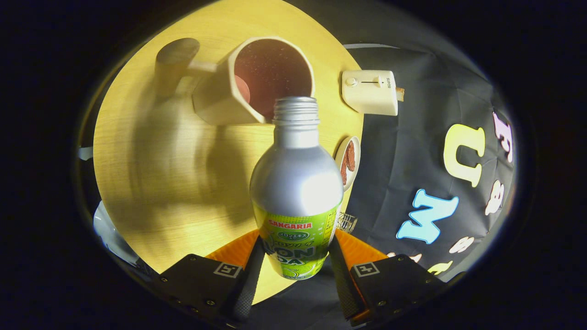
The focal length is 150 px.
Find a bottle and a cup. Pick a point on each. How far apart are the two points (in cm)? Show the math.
Bottle: at (296, 183), depth ≈ 7.8 cm
Cup: at (257, 82), depth ≈ 16.3 cm
Offset across the image ≈ 15.2 cm
Depth offset = 16.3 − 7.8 = 8.5 cm
Distance = √(offset across the image² + depth offset²) = √(15.2² + 8.5²) = 17.4 cm
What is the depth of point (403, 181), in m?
0.585
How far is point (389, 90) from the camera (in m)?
0.281
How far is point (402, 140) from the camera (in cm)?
57.2
